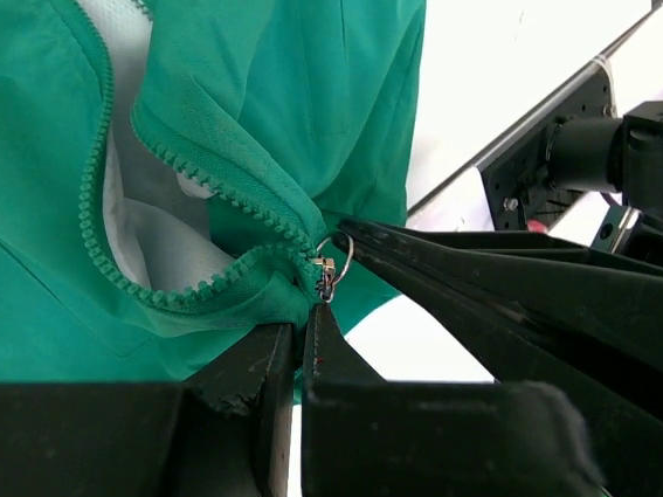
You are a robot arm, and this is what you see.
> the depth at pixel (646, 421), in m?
0.095
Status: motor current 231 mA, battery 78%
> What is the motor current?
231 mA
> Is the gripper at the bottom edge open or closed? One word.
Closed
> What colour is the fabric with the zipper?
Green.
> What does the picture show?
Black gripper fingers are at the zipper of a green garment, with a metal ring on the zipper pull and black robot hardware over a white surface.
